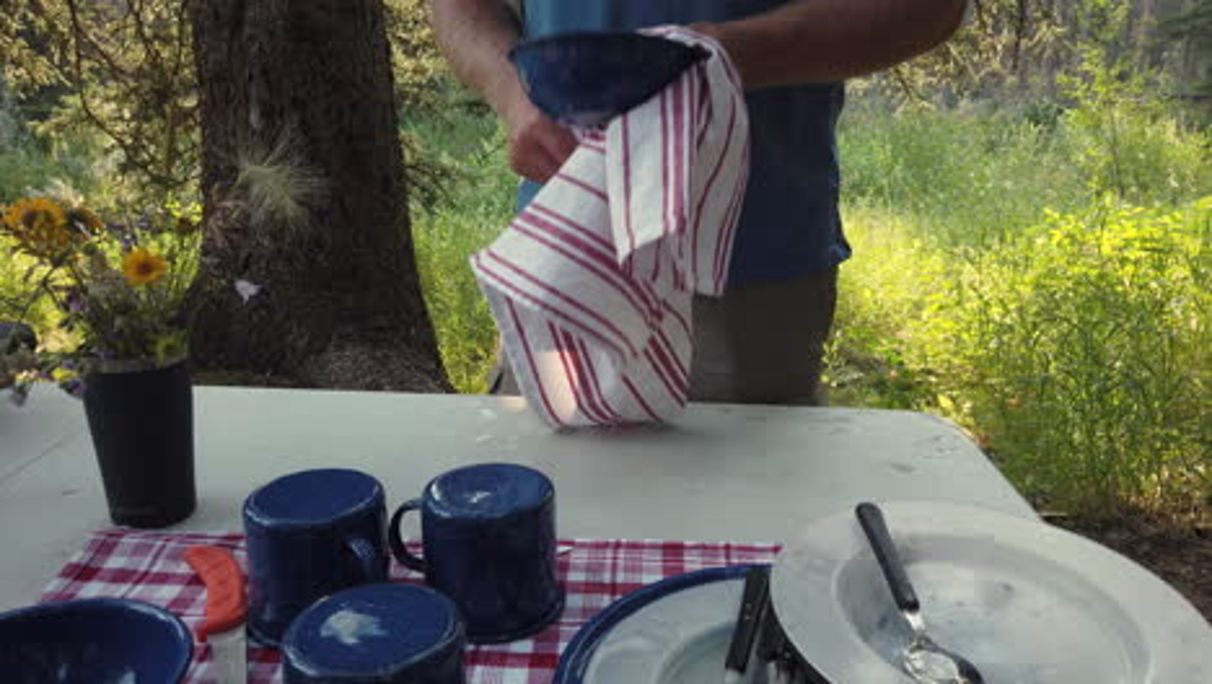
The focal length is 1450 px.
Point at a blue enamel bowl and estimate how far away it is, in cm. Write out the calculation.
Location: (596, 73)
Edge pixels: (521, 81), (705, 55)
Size in pixels = sqrt((705 - 521)**2 + (81 - 55)**2) = 186 px
Real size ~ 14.2 cm
Distance from the camera = focal length * real size / size in pixels = 1450 * 14.2 / 186 = 110.7 cm
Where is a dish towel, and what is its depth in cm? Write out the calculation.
Location: (622, 250)
Edge pixels: (550, 421), (721, 47)
Size in pixels = sqrt((721 - 550)**2 + (421 - 47)**2) = 411 px
Real size ~ 31.7 cm
Distance from the camera = focal length * real size / size in pixels = 1450 * 31.7 / 411 = 111.8 cm
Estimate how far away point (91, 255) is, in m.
1.037
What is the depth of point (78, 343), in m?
1.067
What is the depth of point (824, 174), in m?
1.439
